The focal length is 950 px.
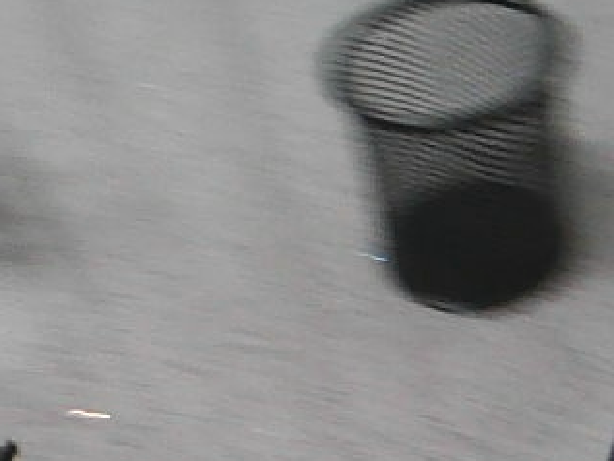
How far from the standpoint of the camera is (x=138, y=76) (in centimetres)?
58.1

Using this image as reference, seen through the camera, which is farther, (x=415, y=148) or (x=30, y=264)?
(x=30, y=264)

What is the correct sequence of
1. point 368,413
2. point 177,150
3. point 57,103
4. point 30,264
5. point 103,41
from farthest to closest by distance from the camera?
point 103,41 > point 57,103 > point 177,150 > point 30,264 > point 368,413

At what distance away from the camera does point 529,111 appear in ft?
1.053

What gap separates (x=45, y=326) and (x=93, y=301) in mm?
24

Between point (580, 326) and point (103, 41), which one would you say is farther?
point (103, 41)

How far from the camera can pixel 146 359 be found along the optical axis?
39.9 cm

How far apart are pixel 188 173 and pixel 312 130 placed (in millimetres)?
69

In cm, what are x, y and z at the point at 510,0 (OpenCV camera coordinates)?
(7.7, -8.7, 36.1)

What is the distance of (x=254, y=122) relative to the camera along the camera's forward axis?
518mm

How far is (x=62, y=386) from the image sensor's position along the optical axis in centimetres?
39.7

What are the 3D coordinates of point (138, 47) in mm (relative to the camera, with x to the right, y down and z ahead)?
(-107, -117, 609)

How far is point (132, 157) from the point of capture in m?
0.515

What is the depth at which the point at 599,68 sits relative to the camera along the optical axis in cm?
49.2

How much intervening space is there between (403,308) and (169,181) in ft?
0.532

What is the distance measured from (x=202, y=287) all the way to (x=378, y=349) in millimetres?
93

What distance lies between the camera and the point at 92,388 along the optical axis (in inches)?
15.45

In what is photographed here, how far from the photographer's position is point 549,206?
356 mm

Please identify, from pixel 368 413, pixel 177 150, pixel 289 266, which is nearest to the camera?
pixel 368 413

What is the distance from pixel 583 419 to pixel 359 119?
13.3 cm

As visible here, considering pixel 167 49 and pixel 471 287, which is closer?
pixel 471 287

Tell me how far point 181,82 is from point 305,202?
0.502 ft

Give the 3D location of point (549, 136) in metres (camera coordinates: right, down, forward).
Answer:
(0.086, -0.033, 0.336)
